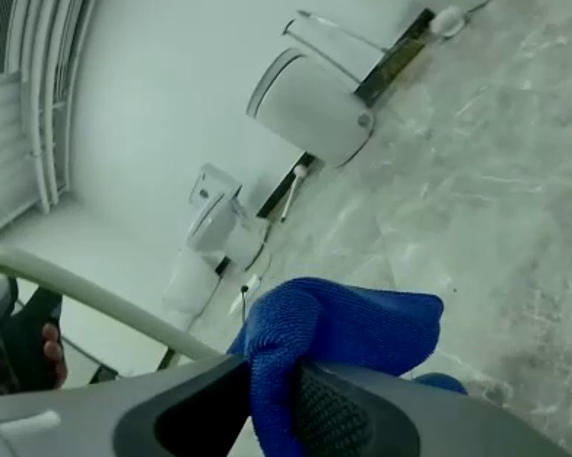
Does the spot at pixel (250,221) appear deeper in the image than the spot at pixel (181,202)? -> No.
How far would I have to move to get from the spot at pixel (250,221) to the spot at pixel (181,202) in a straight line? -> 99 centimeters.
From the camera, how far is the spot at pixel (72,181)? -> 214 centimeters.
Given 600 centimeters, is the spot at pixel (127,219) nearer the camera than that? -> Yes.
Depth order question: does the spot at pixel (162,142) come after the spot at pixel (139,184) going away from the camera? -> No.
